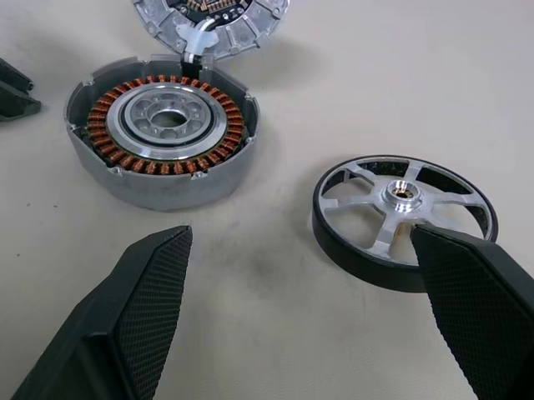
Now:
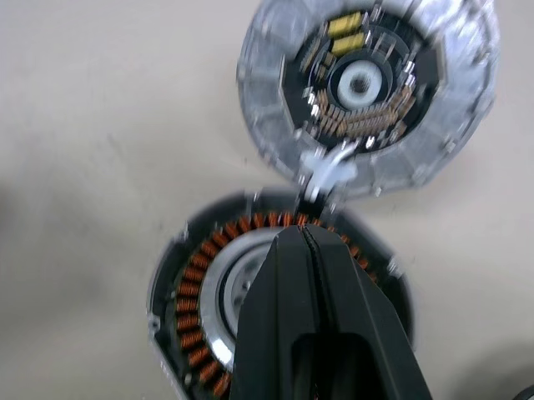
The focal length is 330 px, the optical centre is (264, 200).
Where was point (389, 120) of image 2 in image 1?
[235, 1]
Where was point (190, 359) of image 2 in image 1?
[102, 150]
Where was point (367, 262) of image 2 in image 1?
[231, 100]
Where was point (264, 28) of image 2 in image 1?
out of view
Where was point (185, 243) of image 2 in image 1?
[92, 87]
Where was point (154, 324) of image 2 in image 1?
[71, 128]
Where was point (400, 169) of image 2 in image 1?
[247, 35]
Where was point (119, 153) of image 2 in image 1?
[29, 54]
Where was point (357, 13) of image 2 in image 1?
out of view
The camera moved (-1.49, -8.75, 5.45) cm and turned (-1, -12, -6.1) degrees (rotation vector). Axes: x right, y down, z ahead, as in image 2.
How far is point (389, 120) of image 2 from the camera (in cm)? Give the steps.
Same point in image 1: (235, 1)
Lens distortion: small
With the camera's turn undone = (235, 1) rotated by (1, 12, 6.1) degrees = (327, -7)
Parallax in y = -7 - 120 = -127 px
Pixels from centre = -7 - 200 = -207 px
Depth = (focal length * move down - pixels from centre * move ahead) / parallax = (330 * (-8.75) - (-207) * 5.45) / (-127) = (-2887.5 - (-1128.15)) / (-127) = -1759.35 / (-127) = 13.9 cm
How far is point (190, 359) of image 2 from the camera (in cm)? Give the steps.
Same point in image 1: (102, 150)
Lens distortion: small
With the camera's turn undone = (102, 150) rotated by (1, 12, 6.1) degrees = (186, 136)
Parallax in y = 136 - 359 = -223 px
Pixels from centre = 136 - 200 = -64 px
Depth = (focal length * move down - pixels from centre * move ahead) / parallax = (330 * (-8.75) - (-64) * 5.45) / (-223) = (-2887.5 - (-348.8)) / (-223) = -2538.7 / (-223) = 11.4 cm
